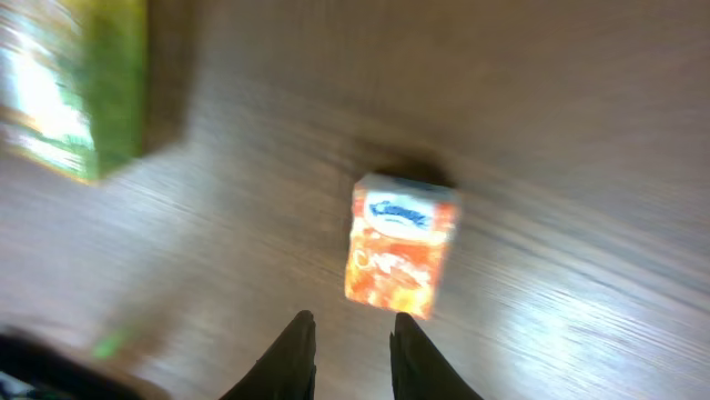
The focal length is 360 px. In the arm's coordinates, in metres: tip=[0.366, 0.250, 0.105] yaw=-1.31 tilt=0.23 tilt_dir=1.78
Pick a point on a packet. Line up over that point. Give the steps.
Packet: at (405, 210)
Spot straight below the gripper: (390, 210)
Gap right in the picture ≈ 0.007 m
Gap up in the picture ≈ 0.000 m
Picture right, in the arm's axes = (cos(yaw), sin(yaw)) = (cos(-1.31), sin(-1.31)) = (0.258, -0.966)
Picture up, in the arm's axes = (-sin(yaw), cos(yaw)) = (0.966, 0.258)
Move = gap right × picture right + gap up × picture up = 0.007 × (0.258, -0.966) + 0.000 × (0.966, 0.258) = (0.002, -0.007) m
Goal = tip + move = (0.366, 0.250) + (0.002, -0.007) = (0.368, 0.243) m
Distance to move = √(0.002² + (-0.007)²) = 0.007 m
Lined up before the move (within 0.02 m)? 0.007 < 0.02, so yes
